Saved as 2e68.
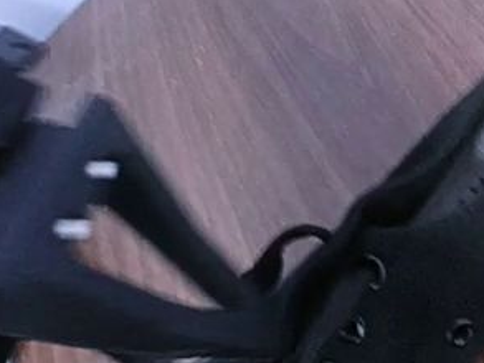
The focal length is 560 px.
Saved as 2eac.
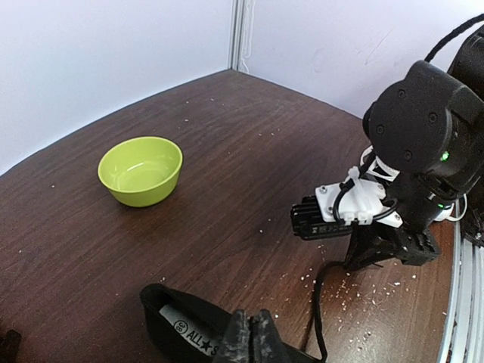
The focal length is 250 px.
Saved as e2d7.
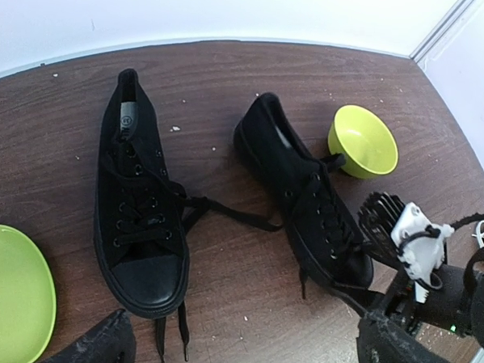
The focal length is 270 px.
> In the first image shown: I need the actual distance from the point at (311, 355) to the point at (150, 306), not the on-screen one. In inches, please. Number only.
2.0
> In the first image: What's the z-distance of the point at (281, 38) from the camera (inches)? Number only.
11.5
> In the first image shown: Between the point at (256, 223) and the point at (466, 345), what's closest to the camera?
point at (466, 345)
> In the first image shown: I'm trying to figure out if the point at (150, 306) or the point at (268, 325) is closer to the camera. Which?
point at (150, 306)
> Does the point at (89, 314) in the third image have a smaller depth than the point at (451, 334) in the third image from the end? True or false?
false
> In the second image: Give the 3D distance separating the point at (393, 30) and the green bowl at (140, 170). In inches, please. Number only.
24.8
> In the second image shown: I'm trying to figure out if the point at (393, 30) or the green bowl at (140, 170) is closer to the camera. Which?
green bowl at (140, 170)
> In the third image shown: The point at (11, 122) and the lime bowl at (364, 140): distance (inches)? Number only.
20.5
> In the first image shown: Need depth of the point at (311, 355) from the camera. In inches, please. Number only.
5.7
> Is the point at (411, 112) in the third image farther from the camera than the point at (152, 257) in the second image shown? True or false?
true
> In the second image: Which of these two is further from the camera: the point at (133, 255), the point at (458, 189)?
point at (133, 255)
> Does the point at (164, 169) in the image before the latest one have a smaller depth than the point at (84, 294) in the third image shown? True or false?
false
